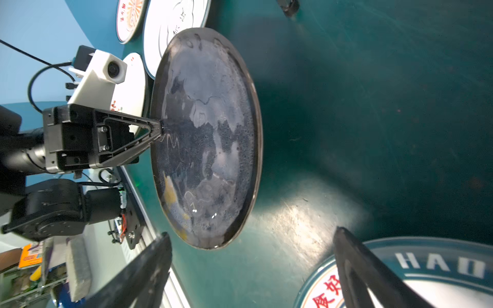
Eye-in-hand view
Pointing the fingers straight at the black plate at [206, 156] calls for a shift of 4 centimetres left and 1 centimetre up.
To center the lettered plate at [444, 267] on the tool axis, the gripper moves 11 centimetres right and 1 centimetre down.
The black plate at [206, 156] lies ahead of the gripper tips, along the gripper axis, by 7 centimetres.
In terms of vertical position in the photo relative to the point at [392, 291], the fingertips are further up.
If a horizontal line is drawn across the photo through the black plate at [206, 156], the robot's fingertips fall below it.
